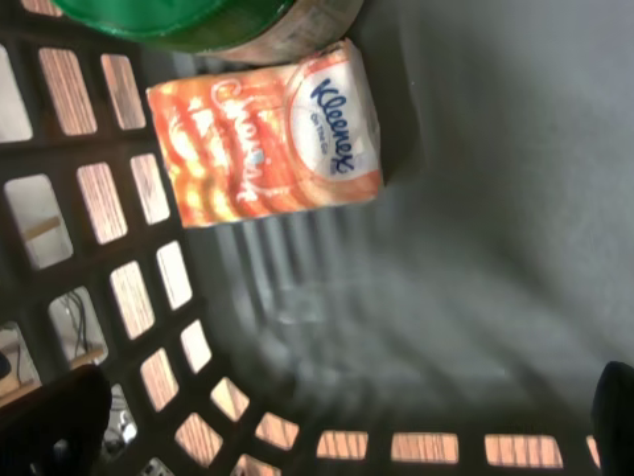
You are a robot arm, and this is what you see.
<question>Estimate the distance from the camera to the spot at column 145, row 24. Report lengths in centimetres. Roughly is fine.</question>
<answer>9</answer>
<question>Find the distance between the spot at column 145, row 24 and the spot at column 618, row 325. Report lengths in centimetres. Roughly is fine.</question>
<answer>18</answer>
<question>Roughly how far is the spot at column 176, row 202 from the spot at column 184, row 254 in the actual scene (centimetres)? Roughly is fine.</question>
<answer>2</answer>
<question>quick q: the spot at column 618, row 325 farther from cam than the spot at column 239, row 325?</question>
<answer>No</answer>
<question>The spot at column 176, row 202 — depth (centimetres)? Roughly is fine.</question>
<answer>18</answer>
